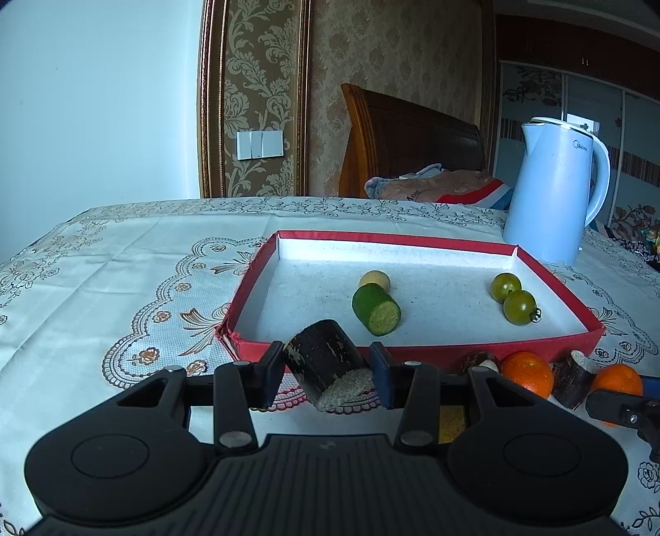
Comparing the wooden headboard seen at [413, 140] with the point at [456, 309], the nearer to the camera is the point at [456, 309].
The point at [349, 36] appears at a camera distance of 104.2 cm.
In the comparison between the point at [451, 40] and the embroidered tablecloth seen at [124, 264], the closer to the camera is the embroidered tablecloth seen at [124, 264].
Of the point at [225, 411] and the point at [348, 144], the one with the larger depth is the point at [348, 144].
The picture puts the point at [483, 250] at a depth of 35.7 cm.
In this image, the depth of the point at [470, 395] is roughly 8.2 cm.
